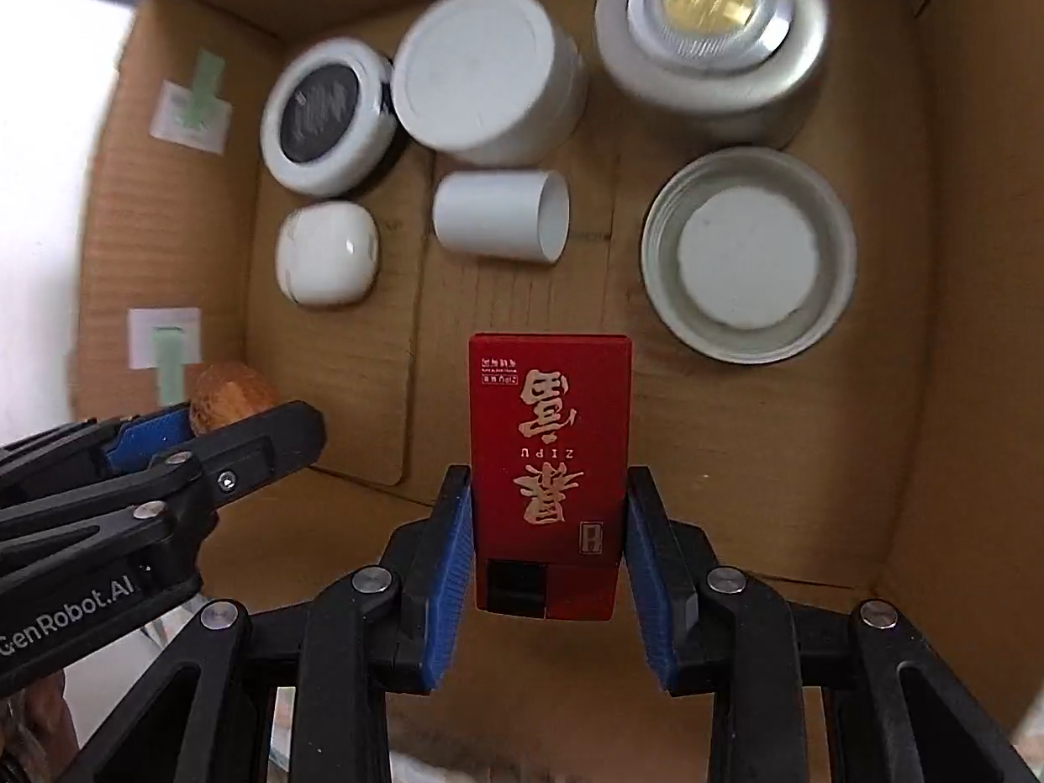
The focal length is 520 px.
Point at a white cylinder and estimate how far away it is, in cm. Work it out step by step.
Pixel: (501, 214)
Opposite edges: (433, 217), (569, 217)
Span in pixels = 569 - 433 = 136 px
True span ≈ 4.6 cm
Distance from the camera = focal length × true span / span in pixels = 520 × 4.6 / 136 = 17.6 cm
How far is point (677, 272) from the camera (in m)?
0.140
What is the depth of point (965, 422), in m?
0.109
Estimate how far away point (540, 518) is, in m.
0.109
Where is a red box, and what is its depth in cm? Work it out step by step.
Pixel: (548, 397)
Opposite edges: (472, 476), (625, 477)
Span in pixels = √((625 - 472)² + (477 - 476)²) = 153 px
True span ≈ 3.3 cm
Distance from the camera = focal length × true span / span in pixels = 520 × 3.3 / 153 = 11.2 cm
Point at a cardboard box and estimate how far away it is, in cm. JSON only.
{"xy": [935, 461], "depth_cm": 12.4}
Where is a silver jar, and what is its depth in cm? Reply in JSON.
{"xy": [711, 21], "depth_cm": 10.1}
